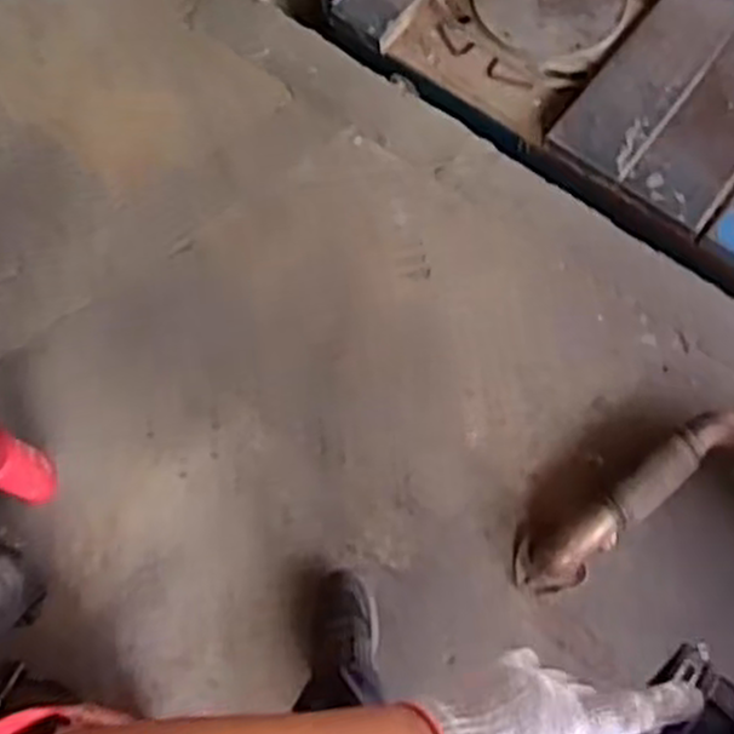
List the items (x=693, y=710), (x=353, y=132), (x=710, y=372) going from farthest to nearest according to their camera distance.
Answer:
(x=353, y=132) > (x=710, y=372) > (x=693, y=710)

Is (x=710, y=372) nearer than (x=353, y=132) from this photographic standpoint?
Yes

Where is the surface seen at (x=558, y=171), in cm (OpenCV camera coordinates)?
(39.2, -39.8, 186.1)

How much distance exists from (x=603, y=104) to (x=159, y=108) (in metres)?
0.911

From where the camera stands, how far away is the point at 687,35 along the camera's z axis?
6.208ft

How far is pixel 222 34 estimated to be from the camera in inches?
77.58

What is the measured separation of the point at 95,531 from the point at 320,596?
430 mm

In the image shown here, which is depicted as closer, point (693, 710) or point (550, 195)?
point (693, 710)

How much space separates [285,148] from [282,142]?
1.5 cm

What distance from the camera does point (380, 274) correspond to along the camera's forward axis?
1785 millimetres

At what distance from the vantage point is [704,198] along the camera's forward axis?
1.771 m

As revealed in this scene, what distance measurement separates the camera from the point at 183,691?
1.603 m

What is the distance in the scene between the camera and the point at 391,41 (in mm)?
1967

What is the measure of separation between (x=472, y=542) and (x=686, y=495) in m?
0.374

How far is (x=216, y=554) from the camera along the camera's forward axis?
1.618 m

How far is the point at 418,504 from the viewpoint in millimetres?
1676

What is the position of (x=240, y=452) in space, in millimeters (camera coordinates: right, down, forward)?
(-219, 144, 1719)

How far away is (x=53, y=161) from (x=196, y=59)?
0.357 meters

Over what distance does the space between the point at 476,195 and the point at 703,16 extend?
67.1 cm

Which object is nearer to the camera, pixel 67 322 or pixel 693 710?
pixel 693 710

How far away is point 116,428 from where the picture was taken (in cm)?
175.7

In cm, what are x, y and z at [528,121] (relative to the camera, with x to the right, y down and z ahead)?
(33.6, -50.9, 188.6)

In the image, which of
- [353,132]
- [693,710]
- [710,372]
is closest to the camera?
[693,710]
